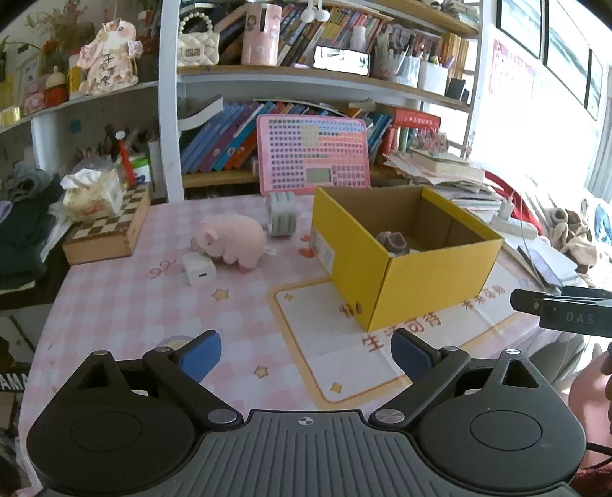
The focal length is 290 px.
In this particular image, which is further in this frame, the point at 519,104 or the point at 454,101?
the point at 519,104

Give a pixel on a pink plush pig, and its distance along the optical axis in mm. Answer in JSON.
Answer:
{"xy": [233, 241], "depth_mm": 415}

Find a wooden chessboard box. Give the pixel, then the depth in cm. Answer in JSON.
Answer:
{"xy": [109, 231], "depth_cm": 42.5}

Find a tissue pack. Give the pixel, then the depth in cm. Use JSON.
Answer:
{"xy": [94, 191], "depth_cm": 42.6}

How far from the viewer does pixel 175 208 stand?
0.62 m

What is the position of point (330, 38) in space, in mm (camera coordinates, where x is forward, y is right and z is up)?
(603, 64, 621)

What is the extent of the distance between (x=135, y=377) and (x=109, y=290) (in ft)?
1.28

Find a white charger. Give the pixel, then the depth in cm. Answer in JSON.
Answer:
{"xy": [199, 270], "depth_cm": 40.3}

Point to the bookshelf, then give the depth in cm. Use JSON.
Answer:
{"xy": [306, 77], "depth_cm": 64.6}

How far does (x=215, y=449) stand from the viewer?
0.157ft

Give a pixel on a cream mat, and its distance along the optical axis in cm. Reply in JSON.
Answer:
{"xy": [344, 363], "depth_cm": 31.8}

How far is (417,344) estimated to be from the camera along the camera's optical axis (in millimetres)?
109

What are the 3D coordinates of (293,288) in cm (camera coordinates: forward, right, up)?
(42.2, -2.1, -3.6)

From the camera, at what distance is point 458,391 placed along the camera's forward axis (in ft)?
0.26

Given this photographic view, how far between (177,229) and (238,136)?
1.057ft

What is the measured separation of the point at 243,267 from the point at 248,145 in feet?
1.43

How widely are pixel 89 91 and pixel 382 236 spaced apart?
2.298 ft

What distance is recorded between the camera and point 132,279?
0.40 m

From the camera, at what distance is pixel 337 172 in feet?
2.47

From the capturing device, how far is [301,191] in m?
0.73

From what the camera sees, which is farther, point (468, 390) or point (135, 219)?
point (135, 219)

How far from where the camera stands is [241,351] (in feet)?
1.05

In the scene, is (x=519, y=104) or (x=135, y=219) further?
(x=519, y=104)
